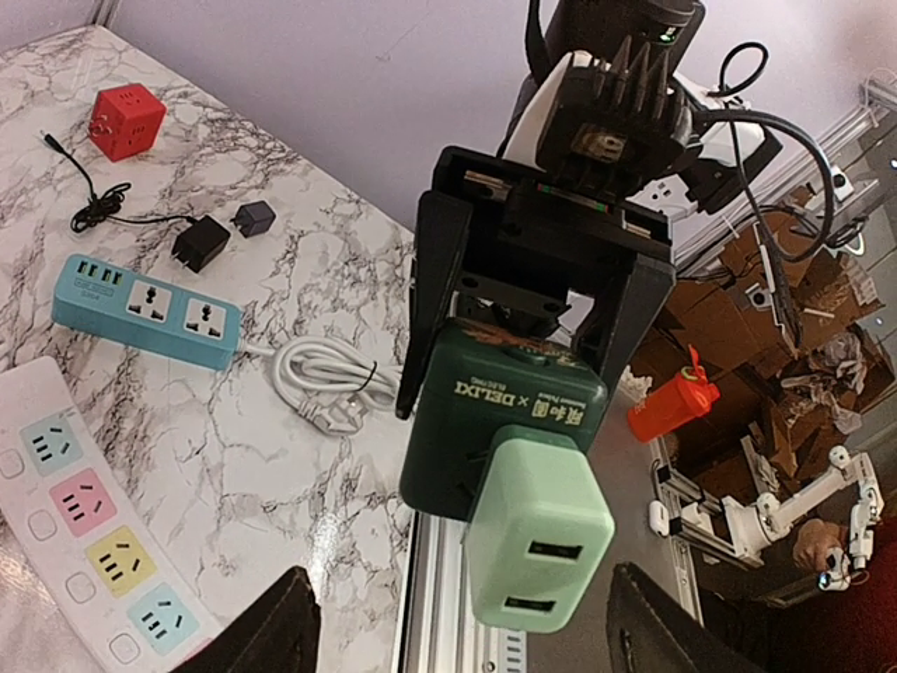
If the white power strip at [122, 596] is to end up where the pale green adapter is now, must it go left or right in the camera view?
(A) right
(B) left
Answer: (A) right
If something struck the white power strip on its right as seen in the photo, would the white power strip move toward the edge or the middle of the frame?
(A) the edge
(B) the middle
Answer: (A) the edge
